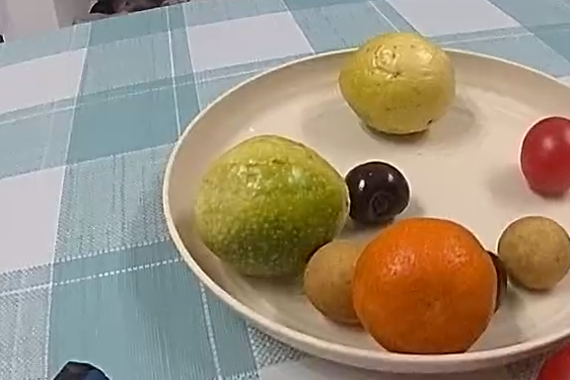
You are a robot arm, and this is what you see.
If the image were rotated 90 degrees clockwise, would the red tomato at pixel (553, 160) be below or above the green fruit at pixel (268, 200)? Answer: below
If a card slides sideways across the lens and the red tomato at pixel (553, 160) is still visible after the green fruit at pixel (268, 200) is hidden, which side did the card come from, left or right? Answer: left
